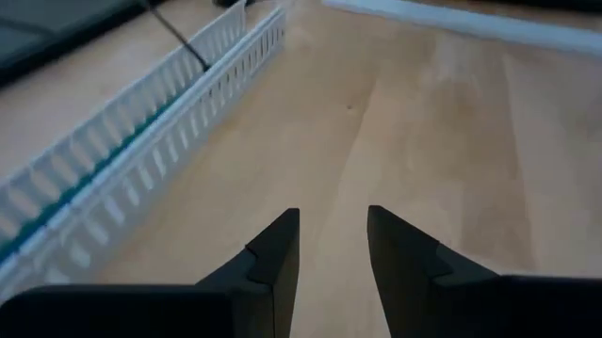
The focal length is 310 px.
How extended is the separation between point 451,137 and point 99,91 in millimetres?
333

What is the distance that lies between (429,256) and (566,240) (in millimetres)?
187

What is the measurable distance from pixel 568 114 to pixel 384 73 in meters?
0.18

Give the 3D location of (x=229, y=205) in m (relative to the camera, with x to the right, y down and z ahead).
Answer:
(-0.048, 0.025, 0.205)

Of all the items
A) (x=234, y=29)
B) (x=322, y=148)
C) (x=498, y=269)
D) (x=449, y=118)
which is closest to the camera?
(x=498, y=269)

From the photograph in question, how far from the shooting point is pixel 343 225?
0.20m

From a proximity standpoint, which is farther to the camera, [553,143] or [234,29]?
[234,29]

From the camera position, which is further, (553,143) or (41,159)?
(553,143)

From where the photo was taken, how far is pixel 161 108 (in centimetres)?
26.6

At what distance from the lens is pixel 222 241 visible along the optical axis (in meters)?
0.18

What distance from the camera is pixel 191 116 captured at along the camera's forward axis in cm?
23.6

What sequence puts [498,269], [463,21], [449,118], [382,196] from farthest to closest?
1. [463,21]
2. [449,118]
3. [382,196]
4. [498,269]

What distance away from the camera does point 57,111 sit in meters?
0.28

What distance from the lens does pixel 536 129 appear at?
26.9 cm

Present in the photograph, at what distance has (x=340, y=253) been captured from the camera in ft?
0.60

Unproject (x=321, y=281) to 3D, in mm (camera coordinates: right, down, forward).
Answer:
(12, 63, 171)

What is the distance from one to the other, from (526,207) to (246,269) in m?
0.22

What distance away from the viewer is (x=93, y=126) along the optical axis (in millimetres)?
215

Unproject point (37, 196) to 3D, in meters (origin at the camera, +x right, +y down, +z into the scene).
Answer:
(-0.166, 0.017, 0.191)

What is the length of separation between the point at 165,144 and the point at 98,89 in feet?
0.48

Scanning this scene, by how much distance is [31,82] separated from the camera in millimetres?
307

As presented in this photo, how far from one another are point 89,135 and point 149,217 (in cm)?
7.5
